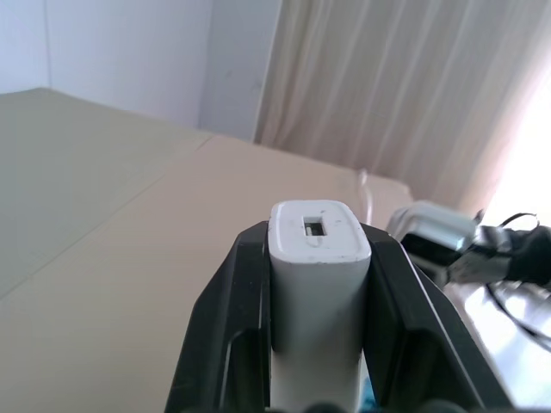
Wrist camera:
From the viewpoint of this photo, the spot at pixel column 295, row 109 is 125.8cm away.
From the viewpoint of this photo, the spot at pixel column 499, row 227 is 30.7cm away.
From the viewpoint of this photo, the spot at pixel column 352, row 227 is 7.9cm away.
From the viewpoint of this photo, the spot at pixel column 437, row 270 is 24.9cm away.
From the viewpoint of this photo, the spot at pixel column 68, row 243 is 31.5cm away.
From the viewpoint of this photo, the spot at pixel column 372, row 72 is 113.5cm away.
